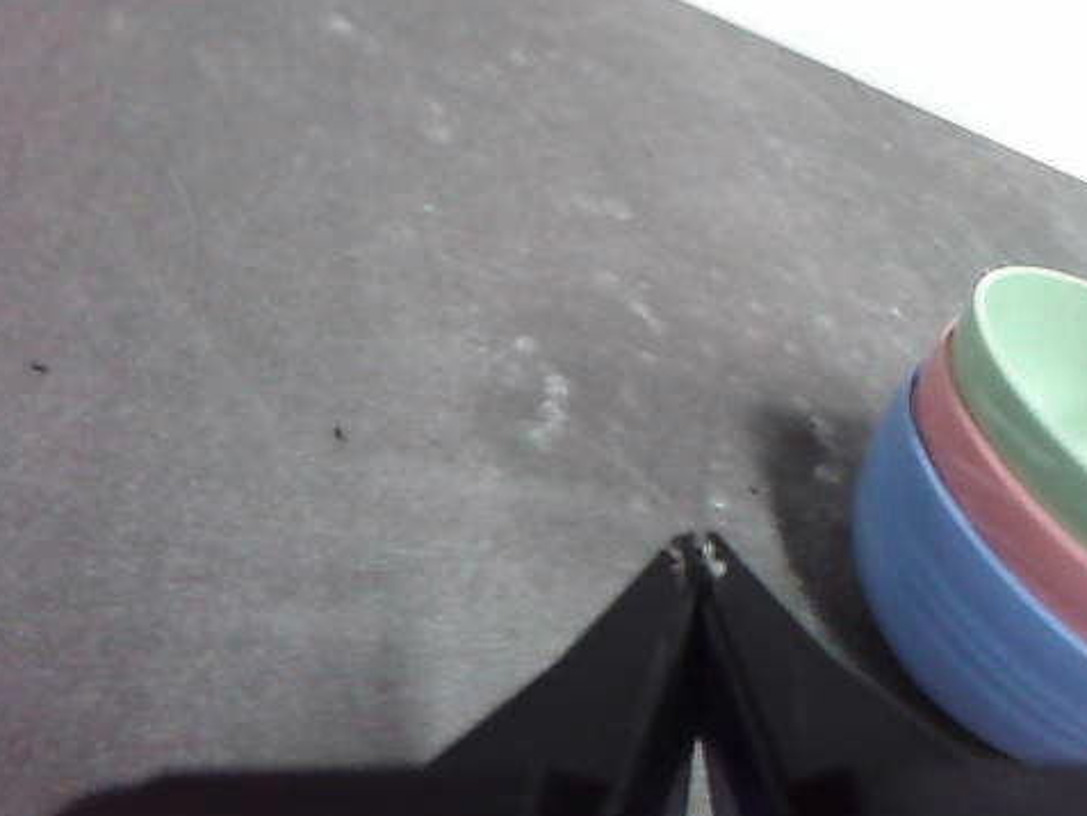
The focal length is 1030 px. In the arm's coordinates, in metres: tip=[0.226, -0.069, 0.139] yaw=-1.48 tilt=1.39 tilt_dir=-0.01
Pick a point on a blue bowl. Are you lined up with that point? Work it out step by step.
Blue bowl: pixel (969, 632)
Where the gripper would land if lowered vertically: below the image
Error right in the image ≈ 0.125 m
Error up in the image ≈ 0.112 m
Image right, in the arm's axes = (cos(yaw), sin(yaw)) = (cos(-1.48), sin(-1.48)) = (0.091, -0.996)
Image up, in the arm's axes = (-sin(yaw), cos(yaw)) = (0.996, 0.091)
Move = error right × image right + error up × image up = 0.125 × (0.091, -0.996) + 0.112 × (0.996, 0.091) = (0.123, -0.114) m
Target = tip + move = (0.226, -0.069) + (0.123, -0.114) = (0.349, -0.183) m
Length of the move = √(0.123² + (-0.114)²) = 0.168 m
Lined up (within 0.02 m)? 0.168 ≥ 0.02, so no
